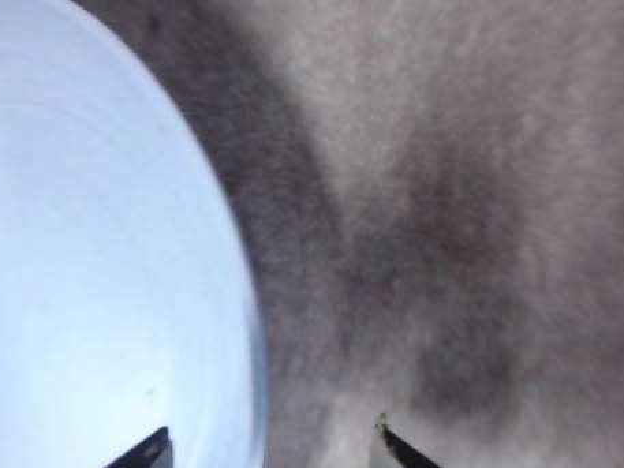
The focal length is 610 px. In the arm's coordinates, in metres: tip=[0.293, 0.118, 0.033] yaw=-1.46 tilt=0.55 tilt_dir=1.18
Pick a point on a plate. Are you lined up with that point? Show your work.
Plate: pixel (41, 298)
Where the gripper would land: (323, 413)
Error right in the picture ≈ -0.082 m
Error up in the picture ≈ 0.027 m
Picture right, in the arm's axes = (cos(yaw), sin(yaw)) = (cos(-1.46), sin(-1.46)) = (0.111, -0.994)
Picture up, in the arm's axes = (-sin(yaw), cos(yaw)) = (0.994, 0.111)
Move = error right × picture right + error up × picture up = -0.082 × (0.111, -0.994) + 0.027 × (0.994, 0.111) = (0.018, 0.085) m
Target = tip + move = (0.293, 0.118) + (0.018, 0.085) = (0.311, 0.203) m
Distance to move = √(0.018² + 0.085²) = 0.087 m
Lined up (within 0.02 m)? 0.087 ≥ 0.02, so no
